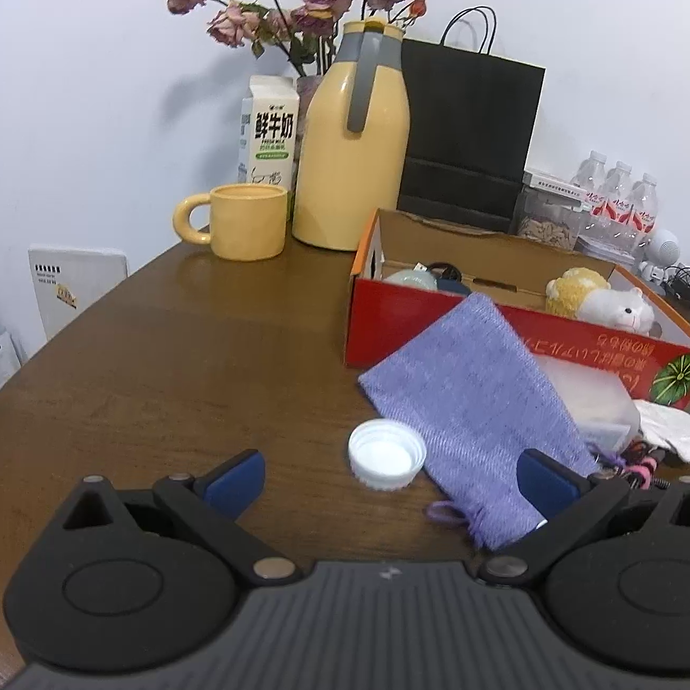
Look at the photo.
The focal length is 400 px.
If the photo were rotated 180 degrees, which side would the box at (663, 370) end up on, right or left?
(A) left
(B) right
(A)
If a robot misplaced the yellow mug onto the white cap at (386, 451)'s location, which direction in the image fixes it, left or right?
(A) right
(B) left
(B)
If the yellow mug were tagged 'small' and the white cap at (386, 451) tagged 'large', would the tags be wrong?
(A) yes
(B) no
(A)
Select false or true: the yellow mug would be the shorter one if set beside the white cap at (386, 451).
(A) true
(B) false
(B)
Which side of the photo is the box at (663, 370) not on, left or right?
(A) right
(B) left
(B)
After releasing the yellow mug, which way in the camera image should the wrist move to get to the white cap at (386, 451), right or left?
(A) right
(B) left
(A)
